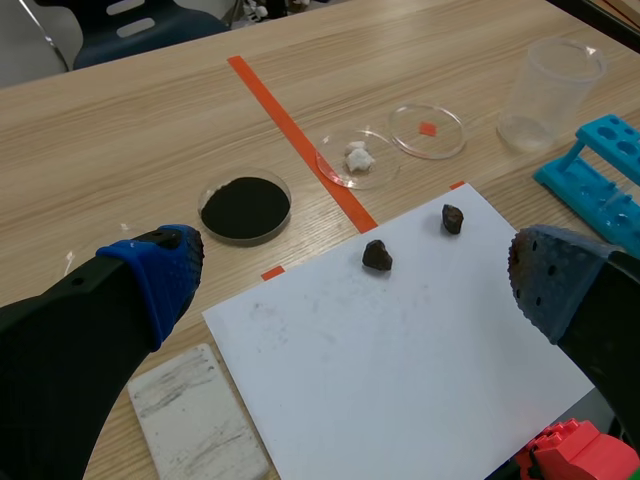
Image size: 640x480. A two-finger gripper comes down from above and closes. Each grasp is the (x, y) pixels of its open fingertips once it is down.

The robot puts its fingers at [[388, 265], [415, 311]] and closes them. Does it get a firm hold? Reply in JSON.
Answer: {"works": false, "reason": "finger_hits_object"}

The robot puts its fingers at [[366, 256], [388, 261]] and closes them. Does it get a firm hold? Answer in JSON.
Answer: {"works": false, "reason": "too_narrow"}

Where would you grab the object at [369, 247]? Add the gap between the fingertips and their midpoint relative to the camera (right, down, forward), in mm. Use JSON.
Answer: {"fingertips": [[356, 253], [399, 264]], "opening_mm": 39, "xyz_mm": [48, 11, 352]}

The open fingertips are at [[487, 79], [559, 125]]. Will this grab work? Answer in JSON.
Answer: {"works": false, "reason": "slips"}

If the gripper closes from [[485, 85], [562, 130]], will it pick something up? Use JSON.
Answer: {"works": false, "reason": "misses"}

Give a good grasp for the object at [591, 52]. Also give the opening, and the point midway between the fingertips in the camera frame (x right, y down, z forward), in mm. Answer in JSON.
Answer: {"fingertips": [[512, 65], [596, 99]], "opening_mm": 90, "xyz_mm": [240, -173, 406]}

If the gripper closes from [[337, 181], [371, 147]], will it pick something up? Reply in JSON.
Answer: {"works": true}

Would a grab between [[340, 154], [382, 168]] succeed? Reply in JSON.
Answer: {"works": true}

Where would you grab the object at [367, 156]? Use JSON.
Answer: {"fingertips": [[336, 147], [383, 183]]}

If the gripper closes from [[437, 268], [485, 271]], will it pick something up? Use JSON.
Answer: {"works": false, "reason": "misses"}

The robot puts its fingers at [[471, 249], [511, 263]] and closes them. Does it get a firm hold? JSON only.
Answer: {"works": false, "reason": "misses"}

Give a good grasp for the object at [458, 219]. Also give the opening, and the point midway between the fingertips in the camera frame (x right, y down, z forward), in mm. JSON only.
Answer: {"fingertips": [[428, 212], [470, 232]], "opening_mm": 44, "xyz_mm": [121, -24, 379]}

